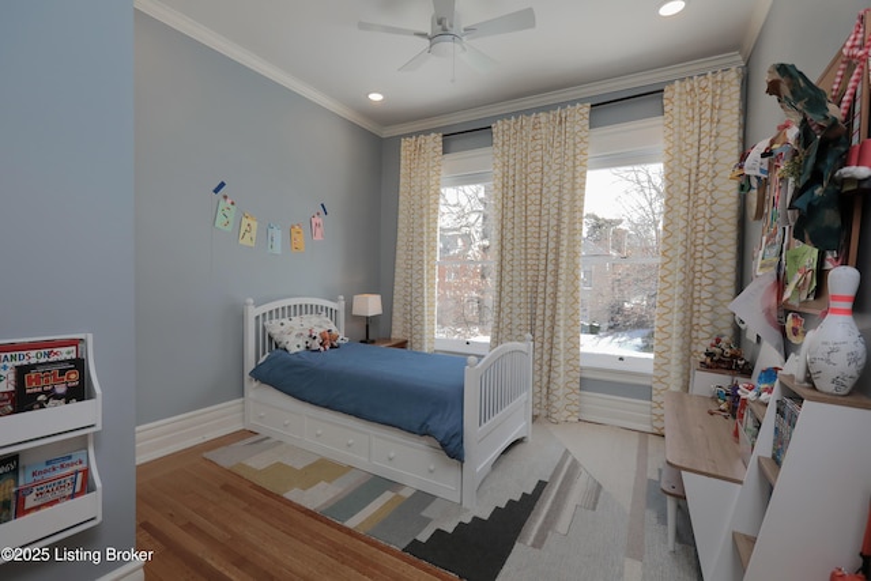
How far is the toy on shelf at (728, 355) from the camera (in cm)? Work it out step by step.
Endpoints: (699, 362), (749, 362)
Real span ≈ 31.4 cm
Span in the image = 749 − 699 = 50 px
Focal length ≈ 380 px
Depth = focal length × real span / span in the image = 380 × 31.4 / 50 = 238.6 cm
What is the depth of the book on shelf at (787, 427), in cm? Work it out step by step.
Endpoints: (789, 397), (780, 466)
Real span ≈ 22.0 cm
Span in the image = √((789 − 780)² + (466 − 397)²) = 70 px
Depth = focal length × real span / span in the image = 380 × 22.0 / 70 = 119.4 cm
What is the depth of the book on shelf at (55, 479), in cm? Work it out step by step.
Endpoints: (15, 494), (88, 469)
Real span ≈ 25.1 cm
Span in the image = √((88 − 15)² + (494 − 469)²) = 77 px
Depth = focal length × real span / span in the image = 380 × 25.1 / 77 = 123.9 cm
